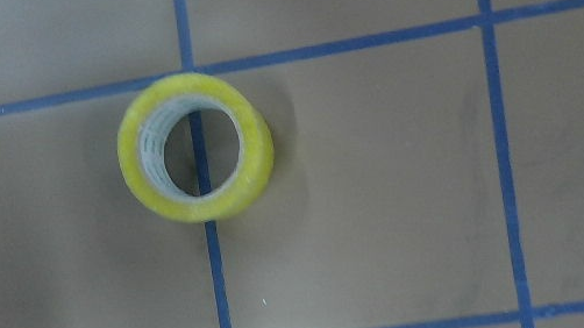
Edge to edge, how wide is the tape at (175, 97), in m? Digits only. 0.11
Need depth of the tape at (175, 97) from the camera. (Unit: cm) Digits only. 40
